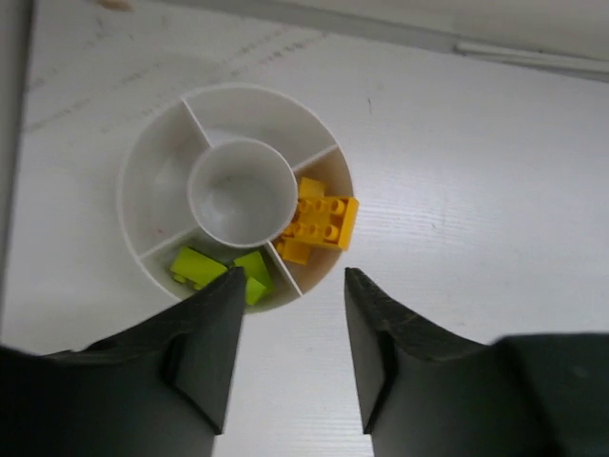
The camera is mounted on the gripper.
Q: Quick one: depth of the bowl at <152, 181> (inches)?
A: That's 11.4 inches.
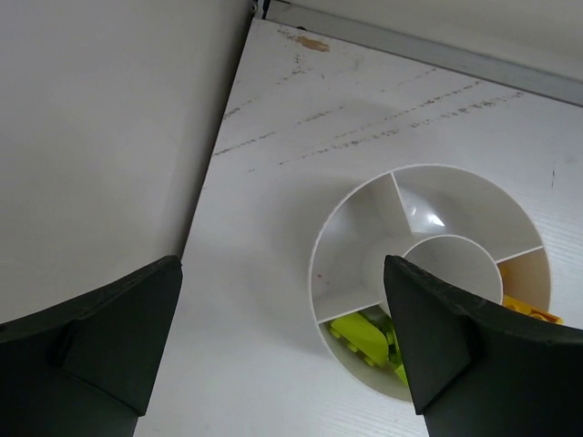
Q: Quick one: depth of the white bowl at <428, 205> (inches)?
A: That's 11.4 inches.
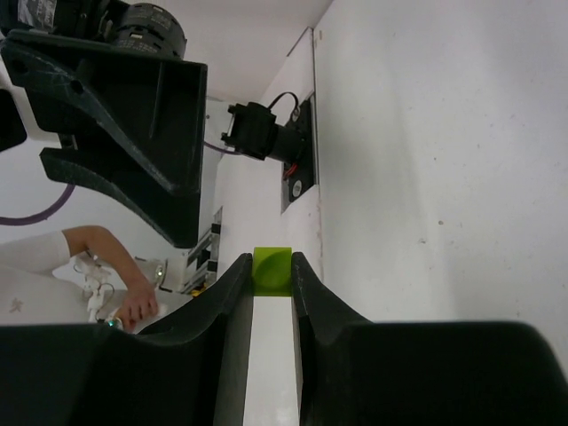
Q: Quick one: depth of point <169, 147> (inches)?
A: That's 6.6 inches.
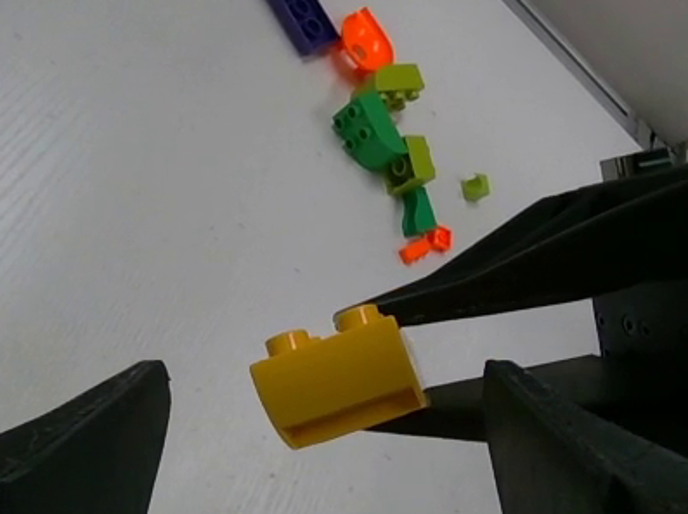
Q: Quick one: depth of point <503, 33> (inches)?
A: That's 24.6 inches.
